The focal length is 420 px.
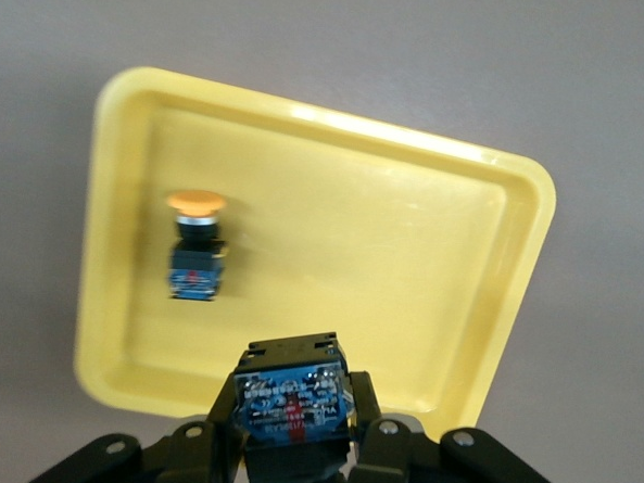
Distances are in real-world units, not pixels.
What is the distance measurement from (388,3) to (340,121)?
0.299 feet

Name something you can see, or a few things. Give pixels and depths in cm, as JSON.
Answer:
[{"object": "button", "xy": [198, 246], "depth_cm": 31.0}]

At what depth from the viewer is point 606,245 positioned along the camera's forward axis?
0.346m

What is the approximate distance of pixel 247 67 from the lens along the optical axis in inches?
11.88

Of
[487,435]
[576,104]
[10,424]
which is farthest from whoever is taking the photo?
[10,424]

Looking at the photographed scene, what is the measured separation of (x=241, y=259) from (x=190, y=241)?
47mm

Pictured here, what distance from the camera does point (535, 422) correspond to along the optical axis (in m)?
0.388

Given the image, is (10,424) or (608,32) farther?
(10,424)

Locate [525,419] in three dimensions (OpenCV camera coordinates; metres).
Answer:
(0.189, 0.166, 0.387)

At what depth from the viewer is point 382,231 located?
0.338 meters

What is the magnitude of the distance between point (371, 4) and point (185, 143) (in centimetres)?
16.8

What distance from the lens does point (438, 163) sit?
1.038 feet

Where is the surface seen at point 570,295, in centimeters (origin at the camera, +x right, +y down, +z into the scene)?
(21.4, 4.7, 35.7)

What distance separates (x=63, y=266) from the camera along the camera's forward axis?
33.3cm

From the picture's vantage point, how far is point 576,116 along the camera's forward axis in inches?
12.52

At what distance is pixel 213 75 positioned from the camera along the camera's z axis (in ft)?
0.993

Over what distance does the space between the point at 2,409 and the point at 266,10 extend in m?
0.394

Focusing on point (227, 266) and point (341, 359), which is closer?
point (341, 359)
